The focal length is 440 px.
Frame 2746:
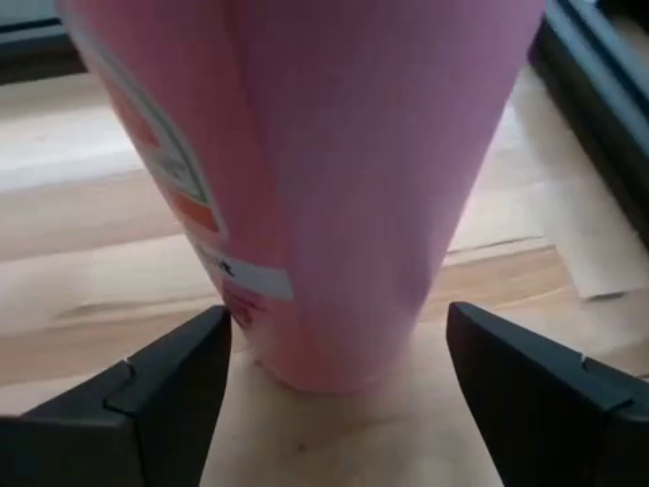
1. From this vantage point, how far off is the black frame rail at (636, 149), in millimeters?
148
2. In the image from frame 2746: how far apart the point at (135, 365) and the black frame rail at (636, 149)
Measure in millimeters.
162
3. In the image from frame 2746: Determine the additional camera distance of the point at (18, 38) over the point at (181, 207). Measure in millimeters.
124
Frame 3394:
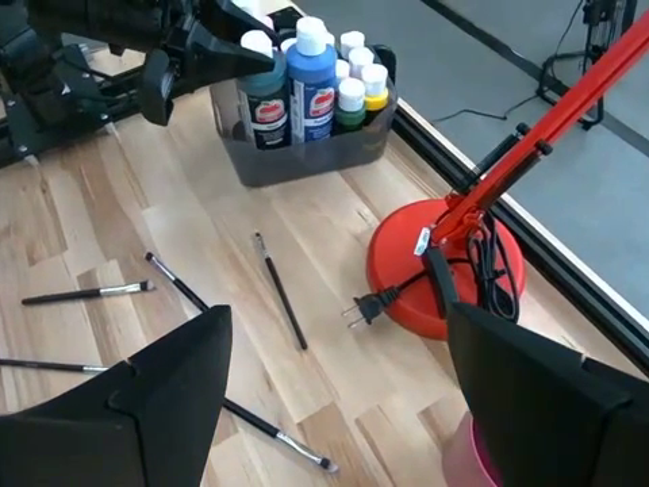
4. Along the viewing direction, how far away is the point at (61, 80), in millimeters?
569
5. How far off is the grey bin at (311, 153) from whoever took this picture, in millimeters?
490
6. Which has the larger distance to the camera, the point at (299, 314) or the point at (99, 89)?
point at (99, 89)
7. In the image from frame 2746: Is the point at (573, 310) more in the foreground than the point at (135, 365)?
No.
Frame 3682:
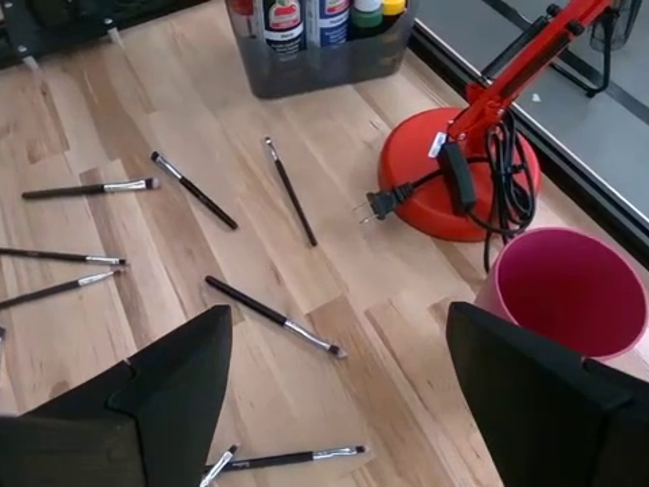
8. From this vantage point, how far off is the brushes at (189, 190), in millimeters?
424
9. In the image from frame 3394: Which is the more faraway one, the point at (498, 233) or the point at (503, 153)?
point at (498, 233)
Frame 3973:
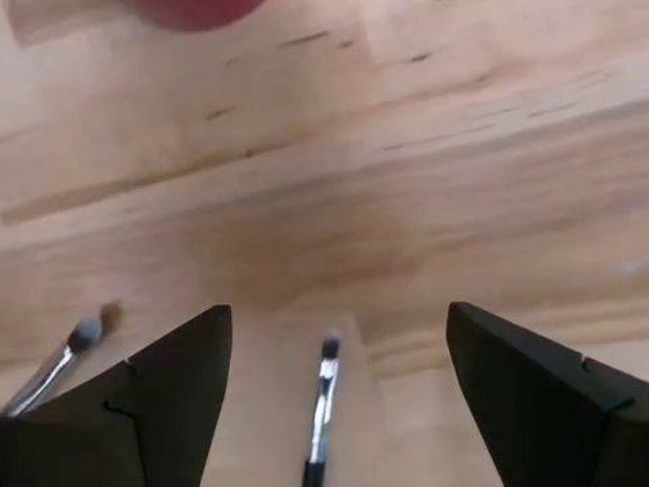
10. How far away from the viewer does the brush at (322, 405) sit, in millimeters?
132
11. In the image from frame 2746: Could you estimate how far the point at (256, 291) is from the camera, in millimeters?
76
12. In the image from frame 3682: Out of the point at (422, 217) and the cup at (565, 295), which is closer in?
cup at (565, 295)
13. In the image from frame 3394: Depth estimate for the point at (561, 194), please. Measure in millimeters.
1546
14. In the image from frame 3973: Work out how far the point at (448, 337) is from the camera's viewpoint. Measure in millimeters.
108
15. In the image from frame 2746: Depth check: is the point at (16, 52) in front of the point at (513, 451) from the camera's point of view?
No.
